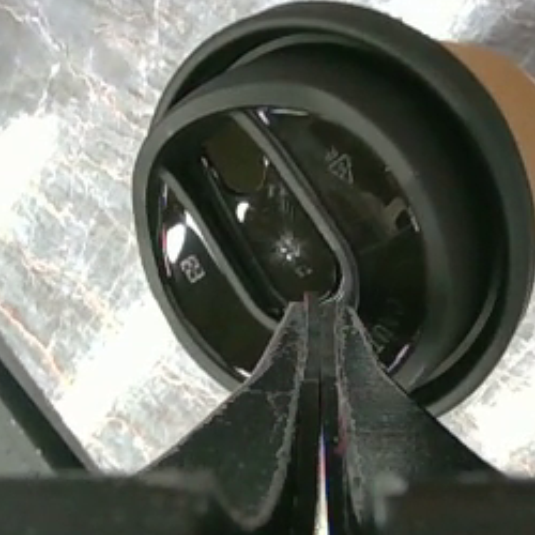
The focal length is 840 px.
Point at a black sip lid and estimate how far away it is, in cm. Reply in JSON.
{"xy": [326, 157], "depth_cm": 15.1}
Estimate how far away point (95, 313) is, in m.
0.341
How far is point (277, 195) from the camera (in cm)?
15.7
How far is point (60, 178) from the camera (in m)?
0.333
